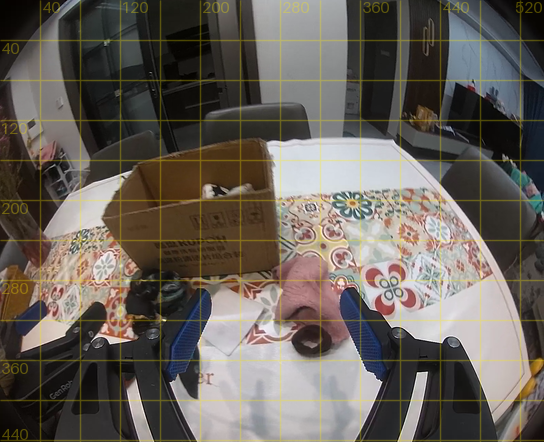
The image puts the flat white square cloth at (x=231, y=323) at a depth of 264 mm.
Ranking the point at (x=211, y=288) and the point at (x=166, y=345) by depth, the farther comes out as the point at (x=211, y=288).
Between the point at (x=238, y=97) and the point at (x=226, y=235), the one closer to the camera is the point at (x=226, y=235).
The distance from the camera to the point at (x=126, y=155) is 627 mm.
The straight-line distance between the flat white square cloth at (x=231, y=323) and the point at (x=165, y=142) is 1659 mm.
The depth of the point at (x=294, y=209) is 417 mm.
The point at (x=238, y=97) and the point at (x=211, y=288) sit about 1520 mm from each other.
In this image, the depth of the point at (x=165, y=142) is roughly 1415 mm.
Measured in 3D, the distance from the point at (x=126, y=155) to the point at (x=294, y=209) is 704 mm.
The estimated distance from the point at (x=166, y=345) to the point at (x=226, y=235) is 188 mm.
